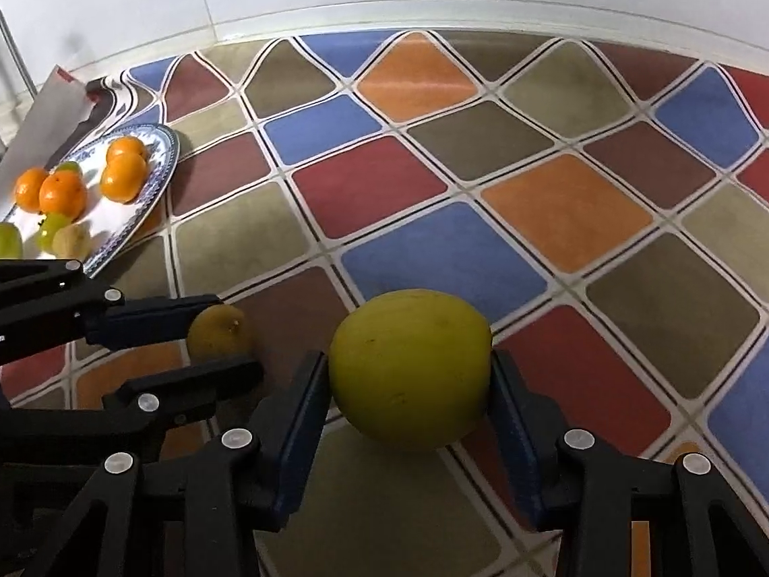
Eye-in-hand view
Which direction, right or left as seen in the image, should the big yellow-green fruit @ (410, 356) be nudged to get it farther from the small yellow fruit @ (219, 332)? right
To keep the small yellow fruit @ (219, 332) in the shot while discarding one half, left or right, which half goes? right
